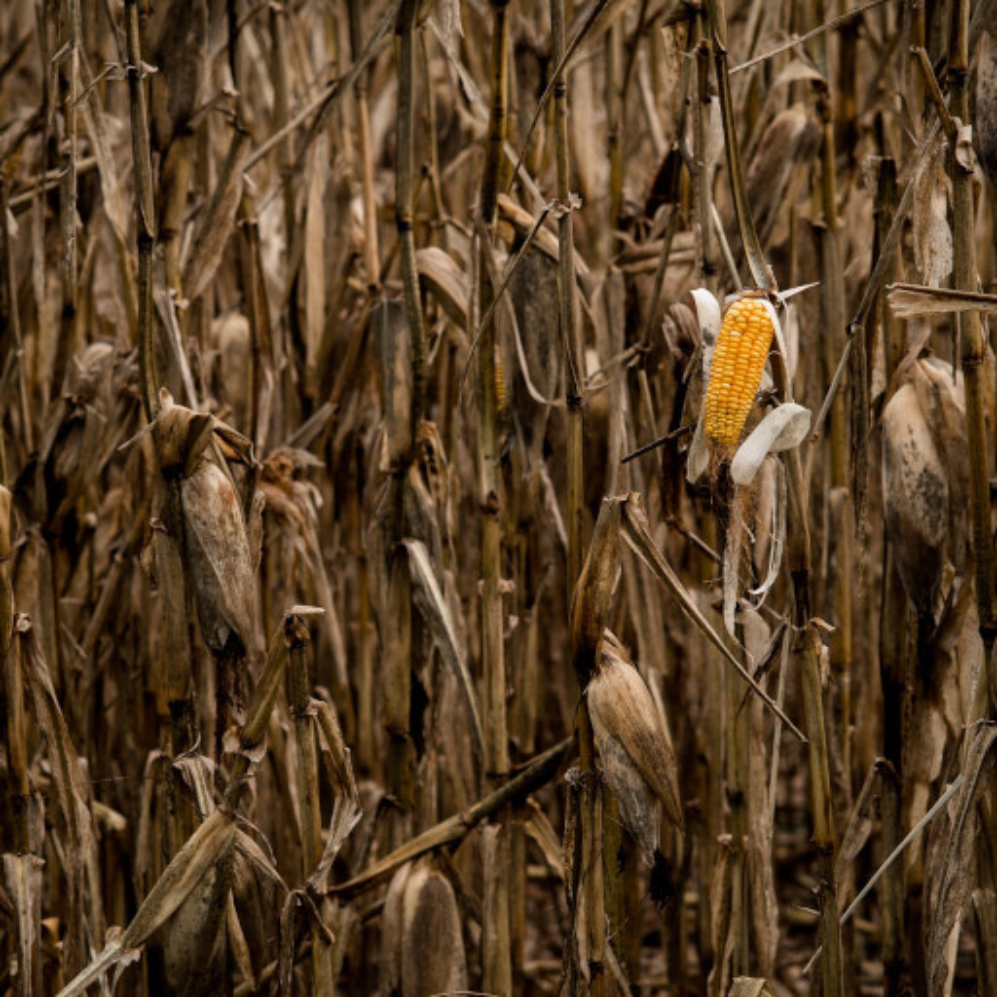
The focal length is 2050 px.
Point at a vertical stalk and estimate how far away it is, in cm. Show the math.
Pixel: (495, 507)
Endpoints: (495, 0), (495, 990)
Size in the image = 990 - 0 = 990 px
Physical size ~ 125.0 cm
Distance from the camera = focal length * physical size / size in the image = 2050 * 125.0 / 990 = 258.8 cm
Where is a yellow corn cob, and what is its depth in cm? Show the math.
Pixel: (737, 369)
Endpoints: (719, 444), (754, 298)
Size in the image = sqrt((754 - 719)**2 + (444 - 298)**2) = 150 px
Physical size ~ 15.1 cm
Distance from the camera = focal length * physical size / size in the image = 2050 * 15.1 / 150 = 206.4 cm
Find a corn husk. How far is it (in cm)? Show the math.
Pixel: (633, 746)
Endpoints: (606, 635), (649, 861)
Size in the image = sqrt((649 - 606)**2 + (861 - 635)**2) = 230 px
Physical size ~ 24.9 cm
Distance from the camera = focal length * physical size / size in the image = 2050 * 24.9 / 230 = 221.9 cm
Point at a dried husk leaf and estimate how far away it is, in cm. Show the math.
Pixel: (63, 791)
Endpoints: (24, 616), (82, 955)
Size in the image = sqrt((82 - 24)**2 + (955 - 616)**2) = 344 px
Physical size ~ 42.5 cm
Distance from the camera = focal length * physical size / size in the image = 2050 * 42.5 / 344 = 253.3 cm
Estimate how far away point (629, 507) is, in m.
2.164
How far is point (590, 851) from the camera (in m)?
2.228
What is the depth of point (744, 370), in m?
2.052
